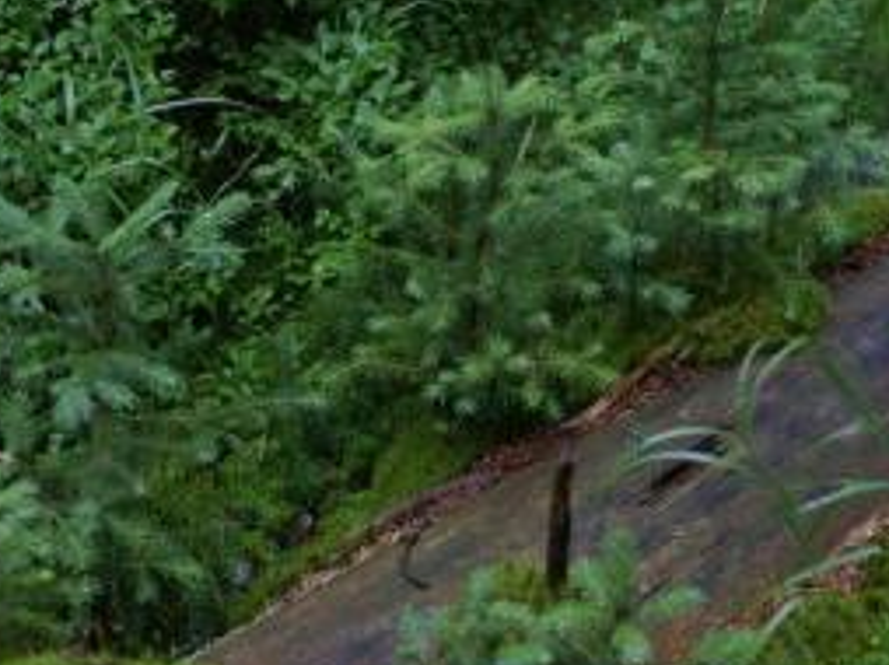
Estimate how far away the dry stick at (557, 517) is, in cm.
353.7
